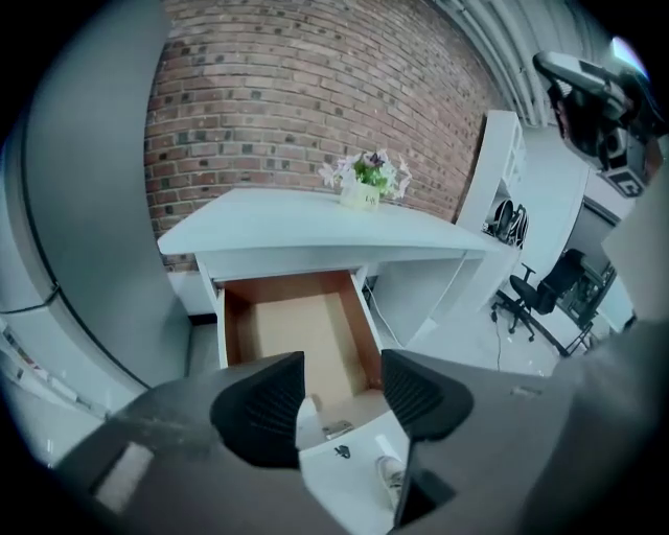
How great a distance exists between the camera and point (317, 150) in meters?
0.598

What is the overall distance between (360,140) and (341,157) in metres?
0.132

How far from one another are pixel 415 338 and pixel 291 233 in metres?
1.026

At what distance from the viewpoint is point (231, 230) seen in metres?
0.199

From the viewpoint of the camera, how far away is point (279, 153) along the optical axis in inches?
21.51

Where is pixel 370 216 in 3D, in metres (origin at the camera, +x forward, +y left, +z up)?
(0.401, -0.089, 0.142)

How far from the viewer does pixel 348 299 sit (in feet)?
1.260

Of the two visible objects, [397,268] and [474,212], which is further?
[474,212]

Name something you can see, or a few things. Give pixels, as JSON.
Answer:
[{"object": "office chair", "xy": [544, 294]}]

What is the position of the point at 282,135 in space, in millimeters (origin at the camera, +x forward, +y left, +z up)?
(508, 221, 551)

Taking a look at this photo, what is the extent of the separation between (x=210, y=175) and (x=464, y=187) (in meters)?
1.814

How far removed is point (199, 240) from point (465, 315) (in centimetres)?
173.6

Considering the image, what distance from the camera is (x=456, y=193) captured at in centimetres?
109.8

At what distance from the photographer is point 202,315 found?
2.201ft

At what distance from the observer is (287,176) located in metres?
0.614

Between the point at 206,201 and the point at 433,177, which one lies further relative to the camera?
the point at 433,177

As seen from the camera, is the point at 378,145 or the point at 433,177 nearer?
the point at 378,145

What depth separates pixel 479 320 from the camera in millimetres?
1135
